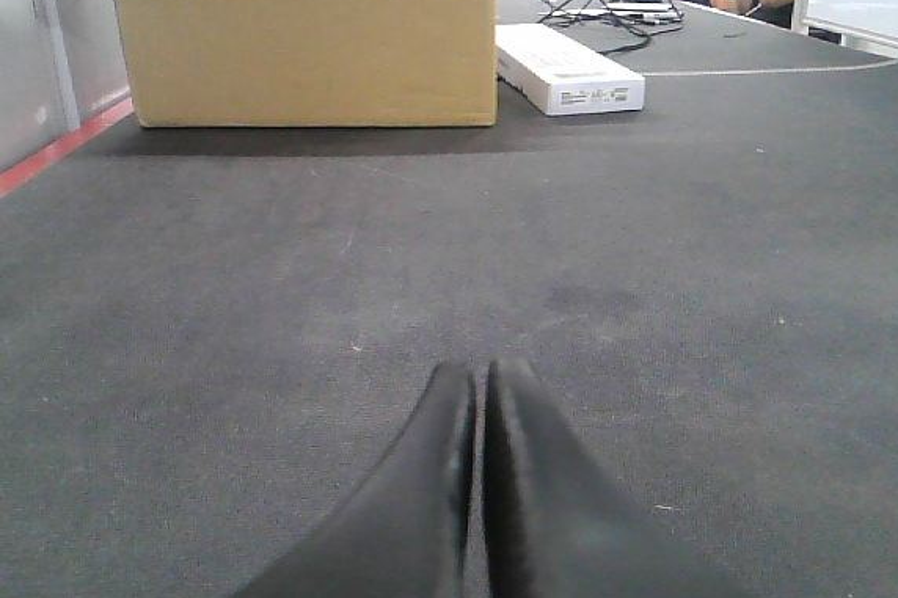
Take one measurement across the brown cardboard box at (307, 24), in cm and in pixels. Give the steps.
Real span ≈ 44.2 cm
Edge pixels: (118, 24), (495, 24)
Apparent span = 495 − 118 = 377 px
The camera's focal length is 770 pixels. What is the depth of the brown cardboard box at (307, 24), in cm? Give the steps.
Distance = focal length × real span / apparent span = 770 × 44.2 / 377 = 90.3 cm
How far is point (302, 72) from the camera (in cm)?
95.0
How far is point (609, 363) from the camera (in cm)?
46.4
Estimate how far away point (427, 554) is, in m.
0.068
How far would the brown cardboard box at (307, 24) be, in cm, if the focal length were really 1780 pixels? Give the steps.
Distance = focal length × real span / apparent span = 1780 × 44.2 / 377 = 208.7 cm
